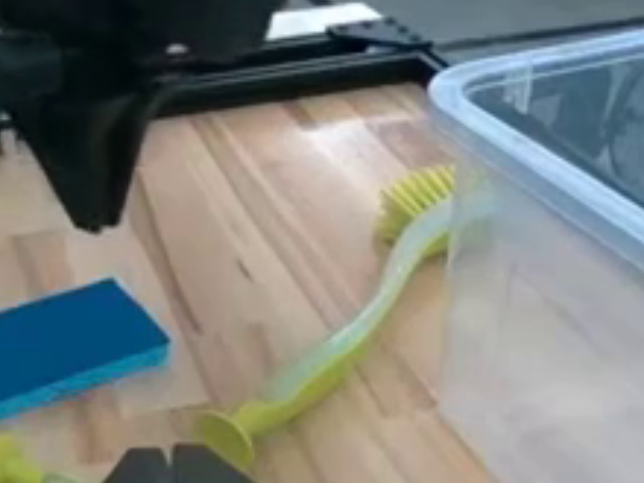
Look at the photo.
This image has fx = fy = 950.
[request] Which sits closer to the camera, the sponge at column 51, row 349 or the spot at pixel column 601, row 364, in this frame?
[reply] The spot at pixel column 601, row 364 is closest.
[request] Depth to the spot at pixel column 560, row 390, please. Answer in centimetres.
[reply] Close to 36.4 centimetres.
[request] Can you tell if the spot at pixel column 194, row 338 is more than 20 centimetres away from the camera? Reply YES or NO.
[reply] YES.
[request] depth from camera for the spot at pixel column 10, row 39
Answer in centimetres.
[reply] Approximately 34.7 centimetres.
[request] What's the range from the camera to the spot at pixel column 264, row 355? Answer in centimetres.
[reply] Estimated at 46.3 centimetres.
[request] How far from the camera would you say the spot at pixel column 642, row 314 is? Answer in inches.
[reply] About 12.3 inches.
